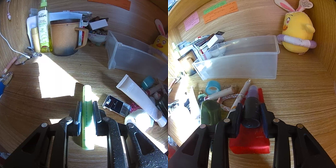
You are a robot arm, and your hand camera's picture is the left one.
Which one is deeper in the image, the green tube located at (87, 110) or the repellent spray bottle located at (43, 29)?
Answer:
repellent spray bottle
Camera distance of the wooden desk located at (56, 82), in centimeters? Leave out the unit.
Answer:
16.5
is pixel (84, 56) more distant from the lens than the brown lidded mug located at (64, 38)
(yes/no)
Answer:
yes
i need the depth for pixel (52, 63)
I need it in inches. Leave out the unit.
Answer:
8.2
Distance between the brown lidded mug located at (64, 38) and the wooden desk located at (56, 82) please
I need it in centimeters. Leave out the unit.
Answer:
12.1
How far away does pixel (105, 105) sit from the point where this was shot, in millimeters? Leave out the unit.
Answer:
127
